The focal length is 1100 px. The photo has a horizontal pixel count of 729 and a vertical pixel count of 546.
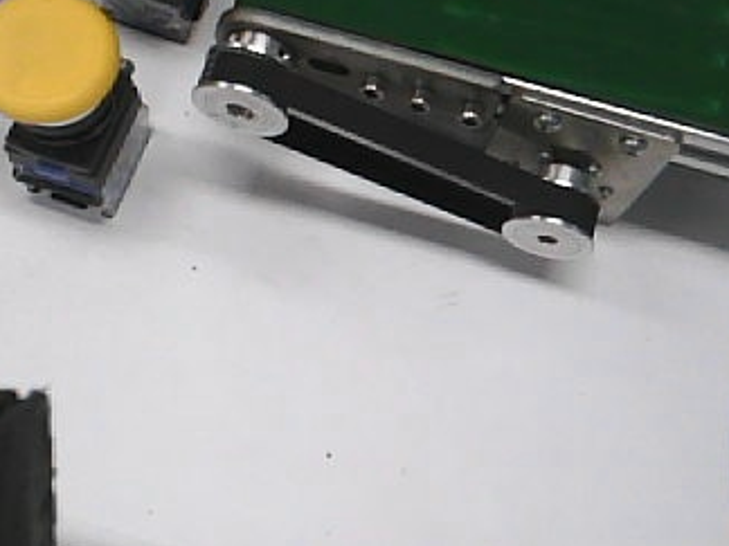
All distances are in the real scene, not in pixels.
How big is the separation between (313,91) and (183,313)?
0.089 meters

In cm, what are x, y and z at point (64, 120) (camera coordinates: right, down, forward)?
(-7.8, -4.0, 28.8)

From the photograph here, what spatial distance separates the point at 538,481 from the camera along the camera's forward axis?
33.5cm

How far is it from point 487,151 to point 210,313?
0.099 metres

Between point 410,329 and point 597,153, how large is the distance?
3.18 inches

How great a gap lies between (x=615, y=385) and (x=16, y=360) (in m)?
0.183

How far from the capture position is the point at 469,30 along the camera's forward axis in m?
0.301

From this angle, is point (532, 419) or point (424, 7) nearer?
point (424, 7)

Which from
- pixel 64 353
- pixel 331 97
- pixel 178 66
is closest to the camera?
pixel 331 97

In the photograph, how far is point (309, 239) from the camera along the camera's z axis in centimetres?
35.4

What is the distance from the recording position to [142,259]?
0.349m

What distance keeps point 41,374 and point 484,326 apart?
0.136 m

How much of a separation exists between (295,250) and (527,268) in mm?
75

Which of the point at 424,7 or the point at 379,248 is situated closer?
the point at 424,7

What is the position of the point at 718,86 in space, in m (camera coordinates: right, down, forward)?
(0.098, -0.052, 0.300)

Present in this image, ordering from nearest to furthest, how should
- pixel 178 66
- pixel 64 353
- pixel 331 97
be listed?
pixel 331 97, pixel 64 353, pixel 178 66

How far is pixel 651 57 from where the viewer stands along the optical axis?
0.302m

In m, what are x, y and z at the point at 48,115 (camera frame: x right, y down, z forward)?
(-0.081, -0.041, 0.284)

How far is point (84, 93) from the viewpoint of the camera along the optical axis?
0.284 m

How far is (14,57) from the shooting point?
28.5cm

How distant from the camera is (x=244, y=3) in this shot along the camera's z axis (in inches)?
11.87

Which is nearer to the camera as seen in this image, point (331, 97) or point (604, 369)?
point (331, 97)

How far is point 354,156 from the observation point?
1.041ft
